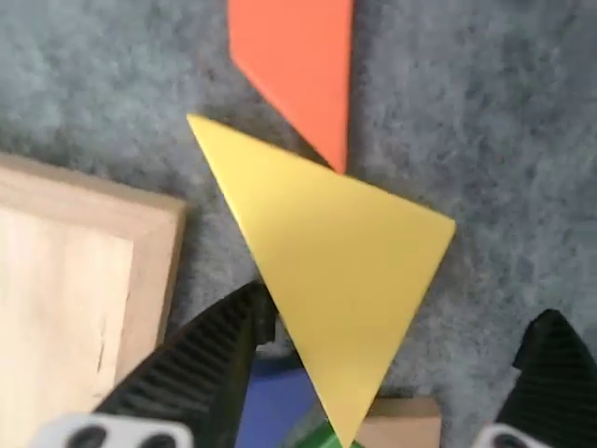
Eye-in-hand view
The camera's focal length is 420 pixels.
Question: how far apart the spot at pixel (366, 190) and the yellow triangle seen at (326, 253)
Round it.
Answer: It's about 2 centimeters.

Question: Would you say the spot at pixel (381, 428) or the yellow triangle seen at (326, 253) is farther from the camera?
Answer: I think the spot at pixel (381, 428).

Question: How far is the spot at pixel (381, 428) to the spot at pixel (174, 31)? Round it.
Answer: I get 12 centimeters.

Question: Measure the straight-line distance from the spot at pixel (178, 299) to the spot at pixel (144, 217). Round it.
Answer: roughly 3 centimeters

